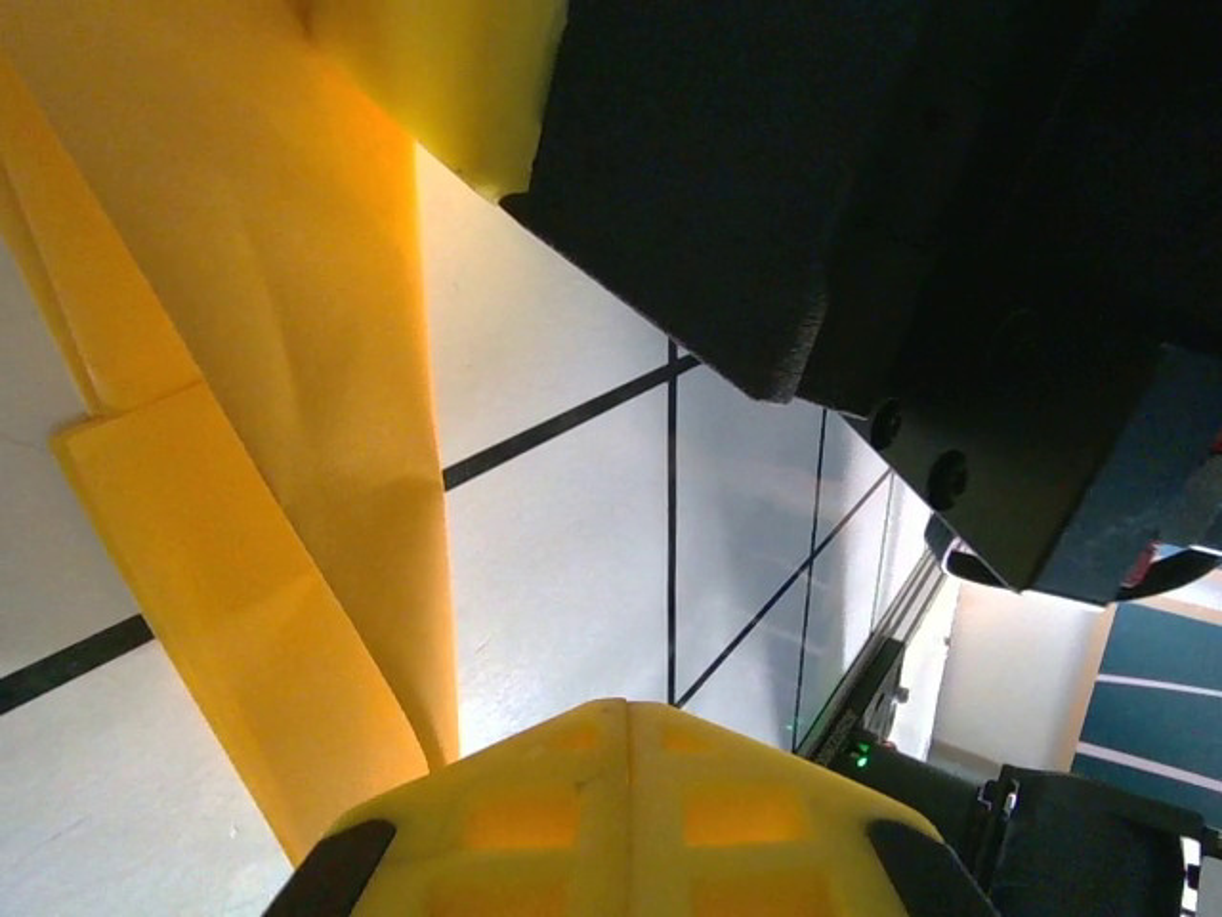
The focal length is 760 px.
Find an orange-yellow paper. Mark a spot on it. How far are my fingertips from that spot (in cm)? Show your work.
Where the fingertips would meet: pixel (618, 738), depth ≈ 9.4 cm
Orange-yellow paper: pixel (210, 195), depth ≈ 8.2 cm
Ahead = object depth - fingertip depth = 8.2 - 9.4 = -1.2 cm
Right of the fingertips ≈ -4.5 cm
Down from the fingertips ≈ -6.3 cm
Total distance = √(ahead² + right² + down²) = √((-1.2)² + (-4.5)² + (-6.3)²) = 7.8 cm
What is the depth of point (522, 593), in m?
0.144
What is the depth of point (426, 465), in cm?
11.6
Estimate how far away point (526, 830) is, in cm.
7.3
